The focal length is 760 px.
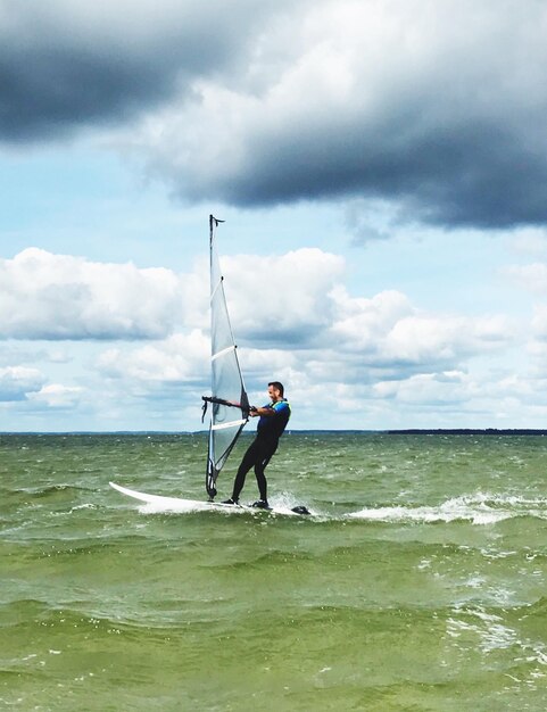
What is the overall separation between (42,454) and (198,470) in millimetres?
34230

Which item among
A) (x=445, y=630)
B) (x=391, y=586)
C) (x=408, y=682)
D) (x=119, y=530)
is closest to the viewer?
(x=408, y=682)

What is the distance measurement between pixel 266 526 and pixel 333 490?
30.5 feet

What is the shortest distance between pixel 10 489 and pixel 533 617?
19929 millimetres

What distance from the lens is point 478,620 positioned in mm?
8430

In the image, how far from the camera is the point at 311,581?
10.3 m

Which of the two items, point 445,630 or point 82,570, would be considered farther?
point 82,570

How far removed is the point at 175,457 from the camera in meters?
53.6

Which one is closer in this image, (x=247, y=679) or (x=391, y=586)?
(x=247, y=679)

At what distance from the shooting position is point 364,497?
70.7ft

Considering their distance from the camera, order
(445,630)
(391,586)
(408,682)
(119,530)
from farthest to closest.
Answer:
(119,530)
(391,586)
(445,630)
(408,682)

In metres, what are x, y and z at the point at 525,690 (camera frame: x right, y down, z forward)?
(2.13, 2.82, 6.43)

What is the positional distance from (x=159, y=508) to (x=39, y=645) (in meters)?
9.85

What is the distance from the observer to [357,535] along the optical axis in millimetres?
13922

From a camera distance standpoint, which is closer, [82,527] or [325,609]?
[325,609]

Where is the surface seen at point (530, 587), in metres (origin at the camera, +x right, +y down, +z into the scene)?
(3.38, 3.04, 10.02)

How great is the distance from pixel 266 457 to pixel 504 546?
204 inches

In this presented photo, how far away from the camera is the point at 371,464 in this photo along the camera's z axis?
1692 inches

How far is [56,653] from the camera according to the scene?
7383 millimetres

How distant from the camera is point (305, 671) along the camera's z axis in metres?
6.93

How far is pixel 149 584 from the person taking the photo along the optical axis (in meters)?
10.3

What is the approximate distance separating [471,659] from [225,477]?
77.7 ft

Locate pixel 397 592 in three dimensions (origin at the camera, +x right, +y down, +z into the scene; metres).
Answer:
(1.58, 3.01, 9.73)
